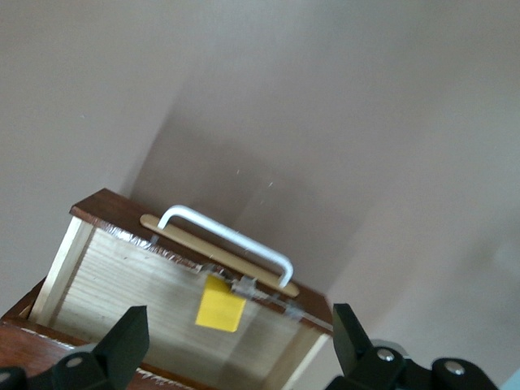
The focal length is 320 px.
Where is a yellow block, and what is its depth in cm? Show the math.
Position in the image: (221, 309)
Edges: (202, 299), (243, 310)
Span in pixels = √((243 - 202)² + (310 - 299)²) = 42 px
True span ≈ 4.8 cm
Depth = focal length × true span / span in pixels = 320 × 4.8 / 42 = 36.6 cm
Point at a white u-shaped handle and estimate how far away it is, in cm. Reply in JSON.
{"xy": [183, 211], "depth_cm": 34.4}
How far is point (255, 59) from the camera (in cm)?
43.3
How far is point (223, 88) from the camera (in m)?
0.444
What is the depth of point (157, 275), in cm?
39.5
